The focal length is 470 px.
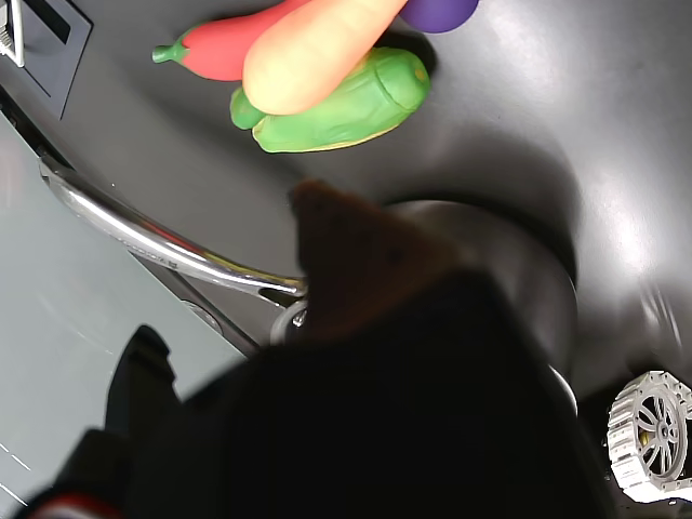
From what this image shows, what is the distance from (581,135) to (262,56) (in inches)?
6.80

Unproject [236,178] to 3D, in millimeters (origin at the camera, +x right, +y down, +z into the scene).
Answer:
(-79, -67, 367)

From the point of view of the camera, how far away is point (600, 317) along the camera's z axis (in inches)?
12.15

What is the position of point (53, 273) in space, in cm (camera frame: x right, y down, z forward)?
(-31.3, 1.2, 44.0)

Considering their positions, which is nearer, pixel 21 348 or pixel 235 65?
pixel 235 65

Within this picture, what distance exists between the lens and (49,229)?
448mm

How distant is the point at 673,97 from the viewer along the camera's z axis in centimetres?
17.3

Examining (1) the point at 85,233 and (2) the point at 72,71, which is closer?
(2) the point at 72,71

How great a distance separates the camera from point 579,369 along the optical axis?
0.357 metres

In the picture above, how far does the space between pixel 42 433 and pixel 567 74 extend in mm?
544

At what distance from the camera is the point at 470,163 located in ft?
0.882

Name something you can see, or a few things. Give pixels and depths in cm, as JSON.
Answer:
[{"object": "carrot", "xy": [314, 49], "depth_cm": 17.9}]

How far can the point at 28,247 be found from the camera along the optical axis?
16.83 inches

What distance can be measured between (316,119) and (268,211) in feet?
0.495

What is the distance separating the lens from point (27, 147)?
0.440m

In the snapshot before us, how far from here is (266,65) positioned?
0.192 meters

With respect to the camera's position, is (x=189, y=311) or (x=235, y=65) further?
(x=189, y=311)

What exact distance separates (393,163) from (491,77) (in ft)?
0.305
